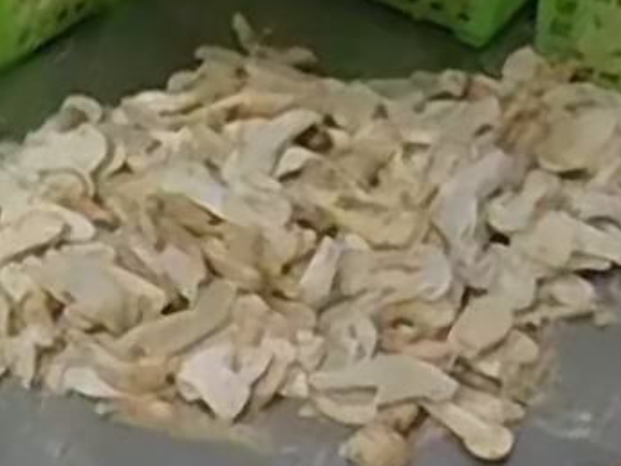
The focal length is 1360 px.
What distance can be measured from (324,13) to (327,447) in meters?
0.343

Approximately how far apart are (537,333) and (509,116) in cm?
13.7

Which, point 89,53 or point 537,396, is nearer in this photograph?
point 537,396

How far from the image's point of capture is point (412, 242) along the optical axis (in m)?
0.600

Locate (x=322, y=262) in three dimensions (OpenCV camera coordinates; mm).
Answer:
(5, 13, 586)

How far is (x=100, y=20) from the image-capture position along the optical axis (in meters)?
0.767

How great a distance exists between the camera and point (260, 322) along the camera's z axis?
1.881ft

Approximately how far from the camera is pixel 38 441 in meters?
0.525

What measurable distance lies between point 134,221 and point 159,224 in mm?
13

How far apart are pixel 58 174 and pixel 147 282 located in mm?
89

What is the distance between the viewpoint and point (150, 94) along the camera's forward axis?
0.703 metres

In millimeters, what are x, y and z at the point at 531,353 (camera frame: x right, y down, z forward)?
(94, 51, 590)

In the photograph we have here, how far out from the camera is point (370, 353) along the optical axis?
58.0 cm

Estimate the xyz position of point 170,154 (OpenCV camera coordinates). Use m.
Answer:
(-0.066, -0.037, 0.644)

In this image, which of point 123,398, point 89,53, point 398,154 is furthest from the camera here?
point 89,53

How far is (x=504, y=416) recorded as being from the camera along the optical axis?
1.879 ft

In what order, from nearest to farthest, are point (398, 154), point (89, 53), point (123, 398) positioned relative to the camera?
point (123, 398)
point (398, 154)
point (89, 53)

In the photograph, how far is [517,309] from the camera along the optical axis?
24.27 inches

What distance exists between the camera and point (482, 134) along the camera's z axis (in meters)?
0.701

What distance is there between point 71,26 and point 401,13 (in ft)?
0.637

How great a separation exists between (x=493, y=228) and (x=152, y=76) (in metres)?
0.212

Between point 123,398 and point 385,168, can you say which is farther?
point 385,168

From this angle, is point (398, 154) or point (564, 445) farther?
point (398, 154)
